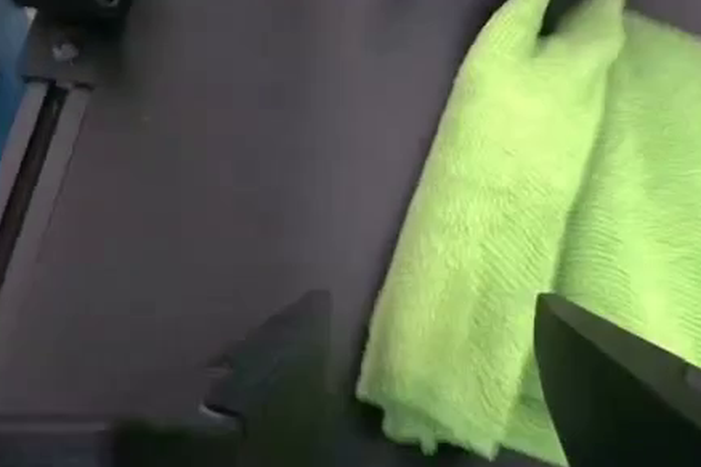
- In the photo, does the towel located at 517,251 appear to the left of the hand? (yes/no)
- No.
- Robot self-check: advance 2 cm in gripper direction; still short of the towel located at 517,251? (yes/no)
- Yes.
